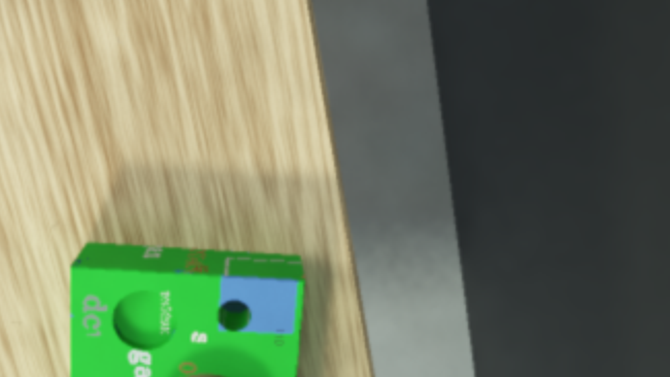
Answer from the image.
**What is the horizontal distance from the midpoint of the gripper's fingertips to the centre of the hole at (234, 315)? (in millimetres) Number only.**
25

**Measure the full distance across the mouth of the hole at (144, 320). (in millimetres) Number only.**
22

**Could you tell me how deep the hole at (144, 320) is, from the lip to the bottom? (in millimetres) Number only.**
5

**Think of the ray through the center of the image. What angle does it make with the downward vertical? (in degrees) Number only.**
14

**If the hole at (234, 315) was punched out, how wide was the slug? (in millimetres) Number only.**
12

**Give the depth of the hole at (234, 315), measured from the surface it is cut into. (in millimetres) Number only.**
17

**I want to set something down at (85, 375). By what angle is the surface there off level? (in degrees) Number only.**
0

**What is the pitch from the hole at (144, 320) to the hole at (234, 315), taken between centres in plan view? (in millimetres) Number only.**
30

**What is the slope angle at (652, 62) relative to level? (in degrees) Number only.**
90

